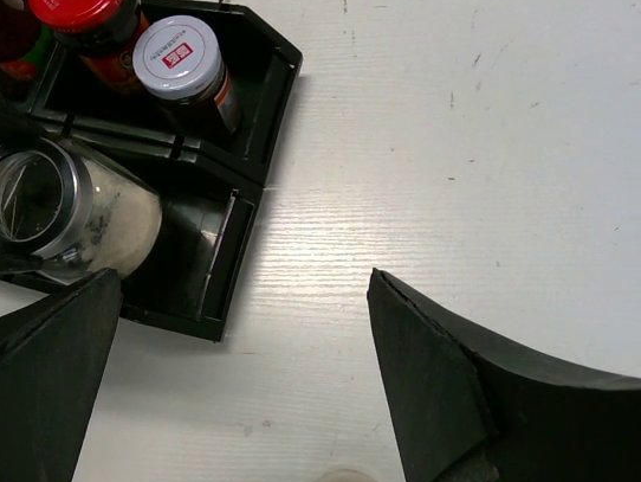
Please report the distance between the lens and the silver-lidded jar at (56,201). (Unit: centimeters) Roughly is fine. 27 cm
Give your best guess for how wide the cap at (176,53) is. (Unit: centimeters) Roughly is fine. 6 cm
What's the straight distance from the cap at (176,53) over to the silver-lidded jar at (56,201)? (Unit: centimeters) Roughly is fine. 13 cm
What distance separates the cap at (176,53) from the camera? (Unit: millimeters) 319 mm
